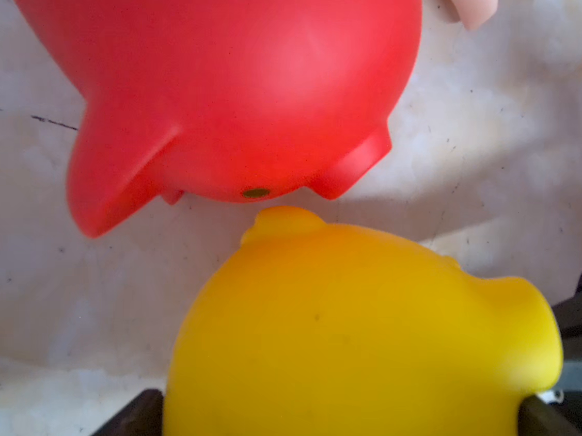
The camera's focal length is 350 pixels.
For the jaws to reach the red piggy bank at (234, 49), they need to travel 0.7 inches to the left, 3.3 inches up and 0.4 inches forward.
